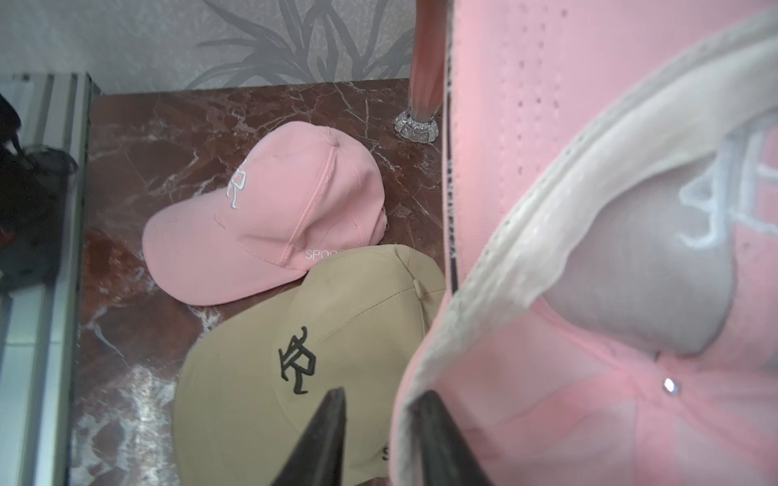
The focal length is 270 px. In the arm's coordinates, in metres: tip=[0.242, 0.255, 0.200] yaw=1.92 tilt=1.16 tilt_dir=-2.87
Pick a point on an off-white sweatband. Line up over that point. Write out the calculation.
Off-white sweatband: pixel (526, 252)
Spot straight below the gripper: (381, 400)
Gap right in the image: about 0.030 m
Gap up in the image: about 0.025 m
Image right, in the arm's axes = (cos(yaw), sin(yaw)) = (cos(1.92), sin(1.92)) = (-0.342, 0.940)
Image up, in the arm's axes = (-sin(yaw), cos(yaw)) = (-0.940, -0.342)
Move = gap right * image right + gap up * image up = 0.030 * (-0.342, 0.940) + 0.025 * (-0.940, -0.342) = (-0.034, 0.020) m
New position = tip + move = (0.242, 0.255) + (-0.034, 0.020) = (0.208, 0.275) m
Length of the move = sqrt((-0.034)^2 + 0.020^2) = 0.039 m
Lined up to begin with (within 0.02 m)? 0.039 >= 0.02, so no
